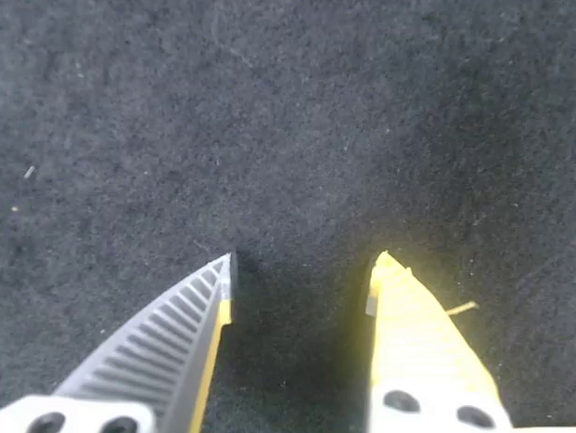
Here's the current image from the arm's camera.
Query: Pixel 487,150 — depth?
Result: Around 127 mm.
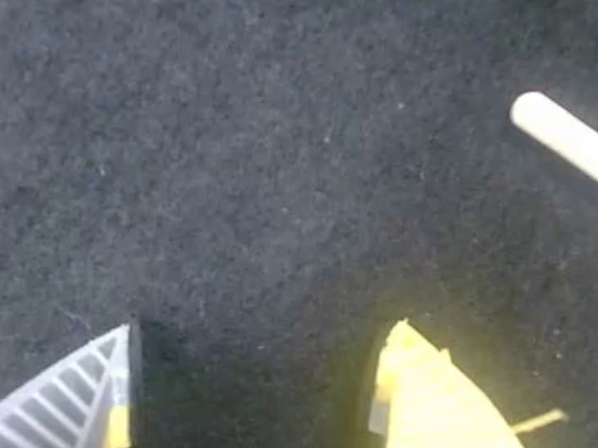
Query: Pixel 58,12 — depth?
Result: Around 114 mm.
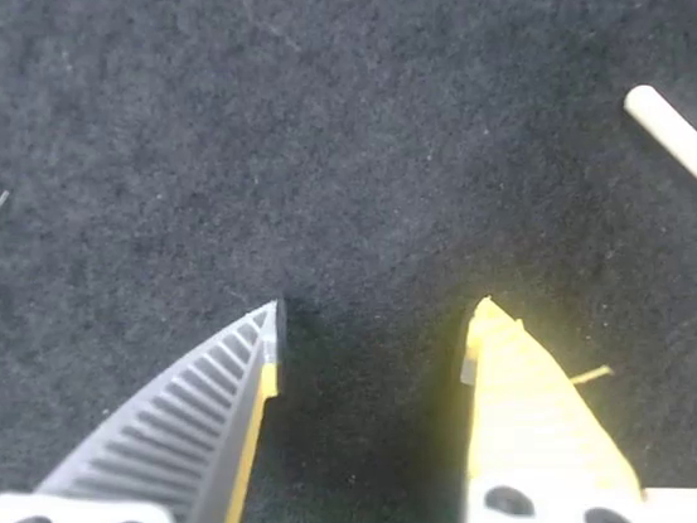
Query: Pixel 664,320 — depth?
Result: Around 135 mm.
